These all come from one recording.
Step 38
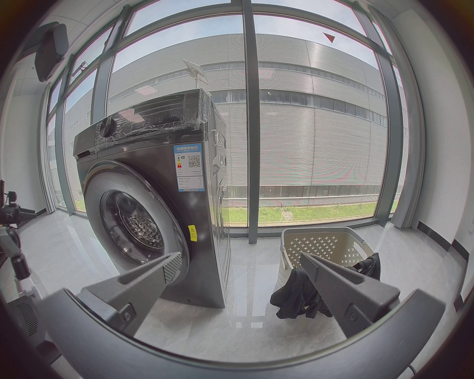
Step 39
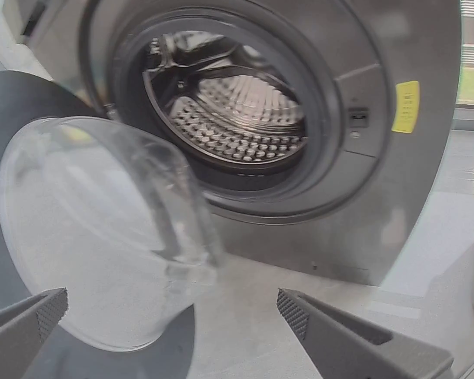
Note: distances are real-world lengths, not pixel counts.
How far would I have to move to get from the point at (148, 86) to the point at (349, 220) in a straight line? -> roughly 39.5 centimetres
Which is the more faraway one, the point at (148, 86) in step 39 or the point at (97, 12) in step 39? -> the point at (148, 86) in step 39
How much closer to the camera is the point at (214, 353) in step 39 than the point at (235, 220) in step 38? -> 54.6 centimetres
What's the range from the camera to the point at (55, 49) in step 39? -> roughly 24.1 centimetres
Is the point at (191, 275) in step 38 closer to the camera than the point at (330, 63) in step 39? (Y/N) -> N
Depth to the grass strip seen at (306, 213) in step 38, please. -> roughly 101.7 centimetres
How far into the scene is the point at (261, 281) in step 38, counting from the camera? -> roughly 61.5 centimetres
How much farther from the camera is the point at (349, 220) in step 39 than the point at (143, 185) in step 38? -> 9.4 centimetres
